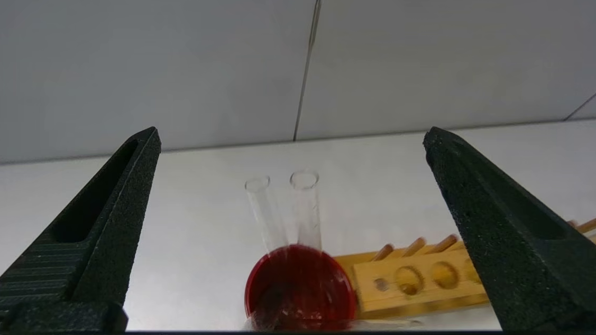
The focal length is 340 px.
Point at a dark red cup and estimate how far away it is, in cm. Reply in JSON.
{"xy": [301, 294], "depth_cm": 30.1}
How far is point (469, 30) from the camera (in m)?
0.326
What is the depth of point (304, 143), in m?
0.444
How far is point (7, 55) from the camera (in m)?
0.293
